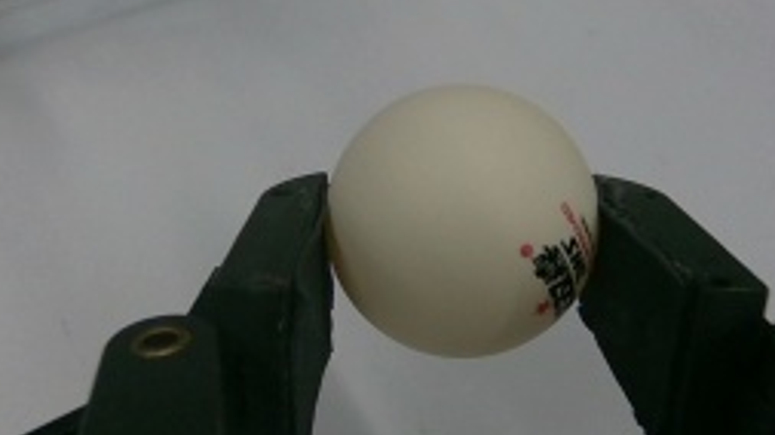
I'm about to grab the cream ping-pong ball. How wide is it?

Best guess: 3.4 cm.

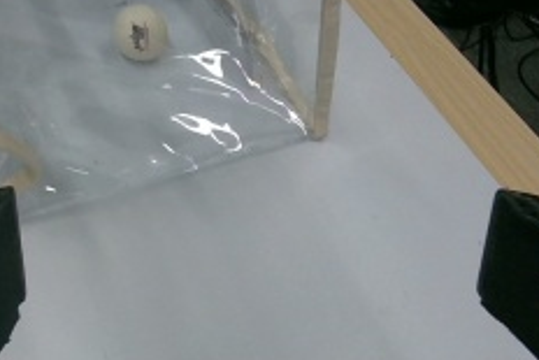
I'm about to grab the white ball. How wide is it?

Best guess: 3.6 cm.

